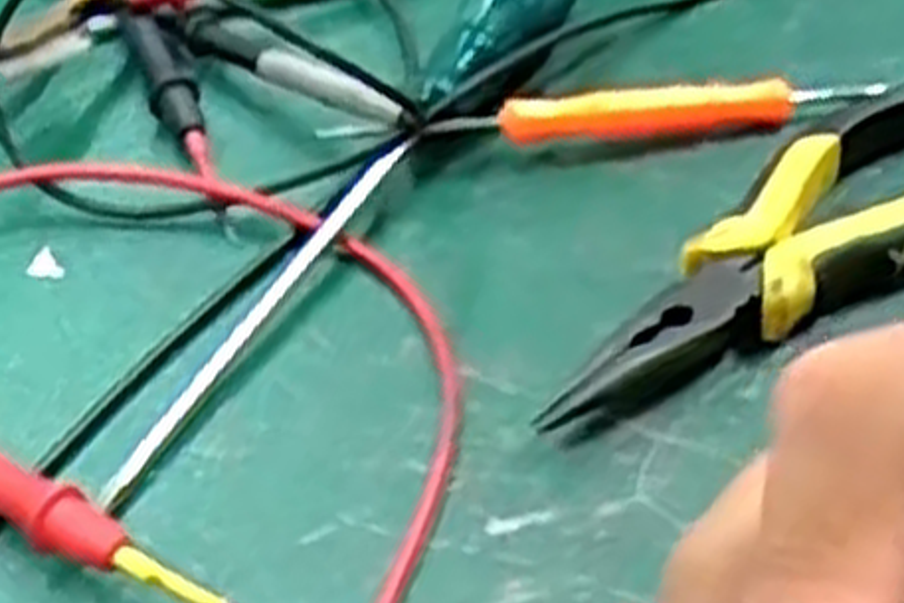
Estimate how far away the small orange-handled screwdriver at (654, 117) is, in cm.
41.8
